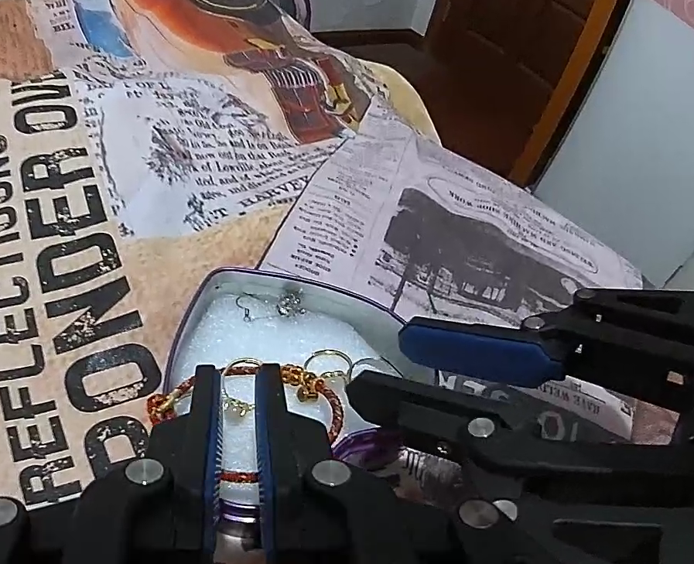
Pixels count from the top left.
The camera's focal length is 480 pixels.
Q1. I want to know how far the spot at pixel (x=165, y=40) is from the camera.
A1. 0.48 m

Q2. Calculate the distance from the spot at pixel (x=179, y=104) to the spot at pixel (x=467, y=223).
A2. 0.21 m

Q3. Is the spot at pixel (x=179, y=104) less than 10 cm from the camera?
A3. no

